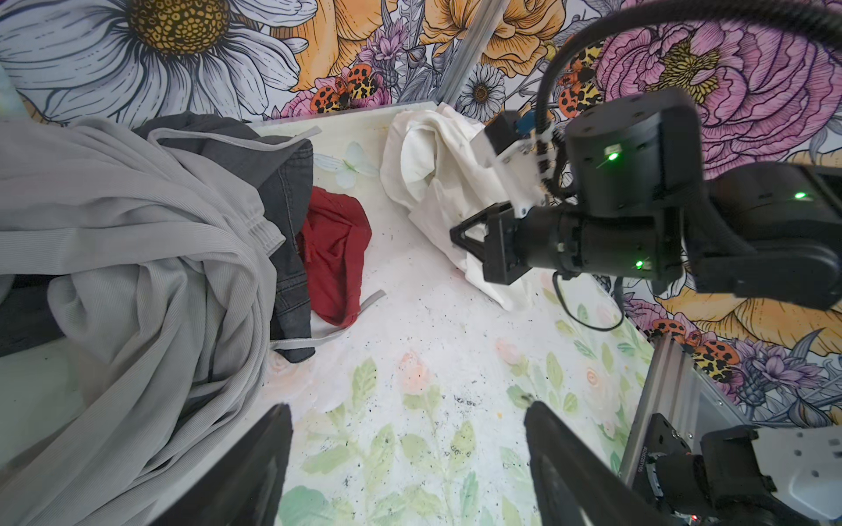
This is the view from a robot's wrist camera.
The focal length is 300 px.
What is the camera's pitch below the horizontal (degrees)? 50 deg
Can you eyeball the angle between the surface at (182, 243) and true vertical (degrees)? 58 deg
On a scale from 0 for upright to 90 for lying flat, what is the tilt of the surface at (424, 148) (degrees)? 38 deg
